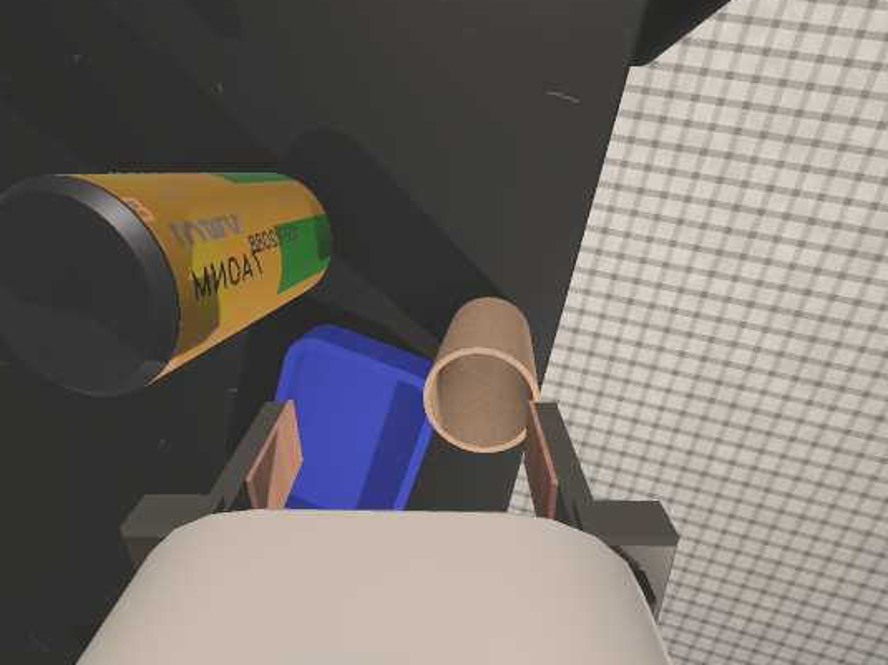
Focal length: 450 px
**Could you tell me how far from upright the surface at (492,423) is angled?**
1°

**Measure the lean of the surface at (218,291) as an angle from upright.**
0°

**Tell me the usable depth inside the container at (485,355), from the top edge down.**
7 centimeters

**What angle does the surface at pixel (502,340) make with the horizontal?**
89°

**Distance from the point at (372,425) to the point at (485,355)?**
8 centimeters

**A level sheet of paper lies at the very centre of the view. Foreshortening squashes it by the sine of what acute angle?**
68°

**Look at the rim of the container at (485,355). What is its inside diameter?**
4 centimeters

